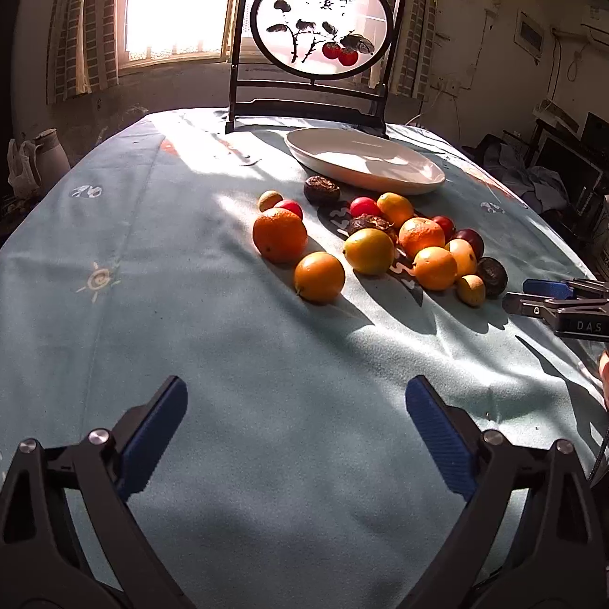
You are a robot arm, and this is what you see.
Query: If you stood facing the lens, would the orange fruit at pixel 278,233 be on your right compared to the dark wrinkled fruit at pixel 492,271?
Result: yes
Query: In a photo editor, should I drag the orange fruit at pixel 278,233 right or left to bring it horizontally closer to the dark wrinkled fruit at pixel 492,271?
Result: right
